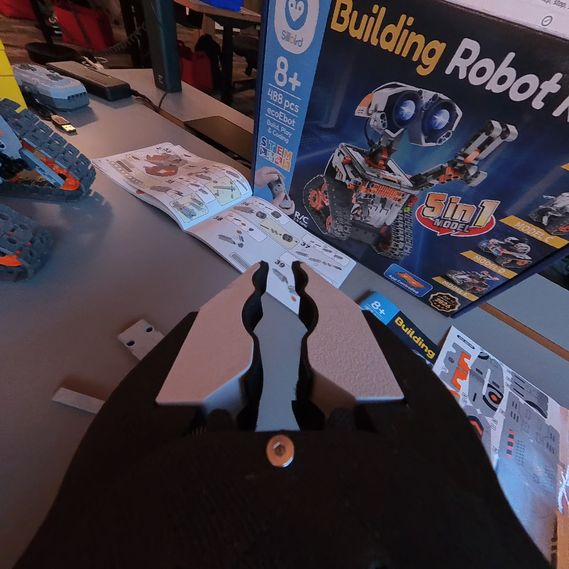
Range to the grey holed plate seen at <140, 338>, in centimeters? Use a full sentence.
From the lens, the grey holed plate seen at <140, 338> is about 19.3 cm away.

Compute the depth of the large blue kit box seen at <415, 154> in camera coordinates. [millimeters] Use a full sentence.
Seen from the camera, the large blue kit box seen at <415, 154> lies at a depth of 208 mm.

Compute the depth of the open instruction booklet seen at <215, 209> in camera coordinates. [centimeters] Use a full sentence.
The z-distance from the camera to the open instruction booklet seen at <215, 209> is 31.3 cm.

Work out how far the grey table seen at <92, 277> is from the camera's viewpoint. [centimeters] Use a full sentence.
Measured from the camera, the grey table seen at <92, 277> is 22.3 cm away.

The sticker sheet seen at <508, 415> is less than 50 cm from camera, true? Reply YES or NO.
YES.

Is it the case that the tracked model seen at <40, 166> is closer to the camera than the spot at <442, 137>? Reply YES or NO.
NO.

